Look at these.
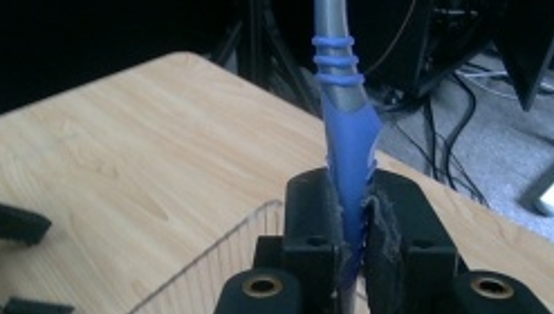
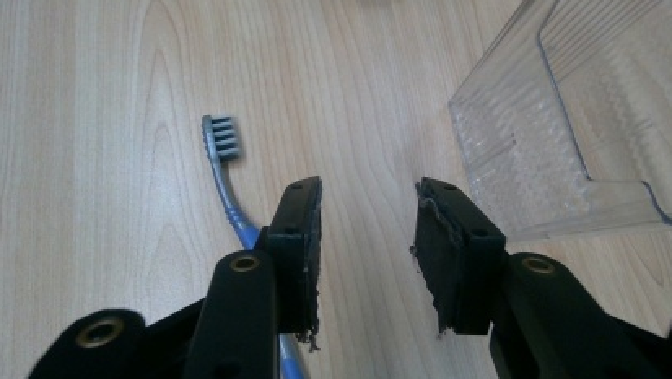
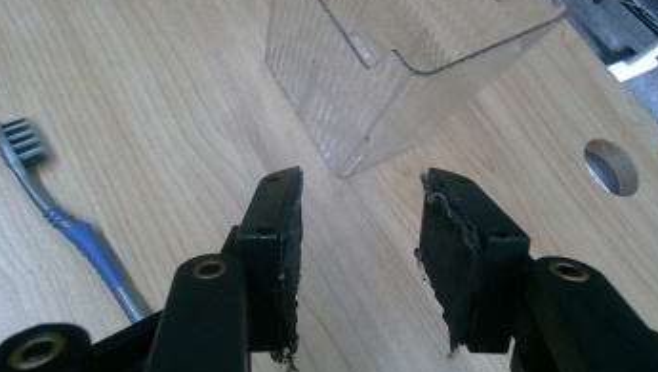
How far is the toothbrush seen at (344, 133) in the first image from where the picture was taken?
3.8 inches
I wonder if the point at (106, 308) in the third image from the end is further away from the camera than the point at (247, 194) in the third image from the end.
no
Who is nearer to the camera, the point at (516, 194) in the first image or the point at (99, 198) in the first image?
the point at (99, 198) in the first image
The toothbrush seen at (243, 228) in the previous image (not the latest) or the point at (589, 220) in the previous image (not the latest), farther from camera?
the toothbrush seen at (243, 228) in the previous image (not the latest)
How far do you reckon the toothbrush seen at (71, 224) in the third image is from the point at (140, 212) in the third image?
1.2 inches
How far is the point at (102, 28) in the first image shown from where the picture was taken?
48.7 inches
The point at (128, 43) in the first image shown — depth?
51.7 inches
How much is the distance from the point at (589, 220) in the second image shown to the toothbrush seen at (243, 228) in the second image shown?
6.1 inches
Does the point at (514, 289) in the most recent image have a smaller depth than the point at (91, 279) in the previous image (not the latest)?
yes
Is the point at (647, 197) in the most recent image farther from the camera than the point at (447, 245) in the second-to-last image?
yes
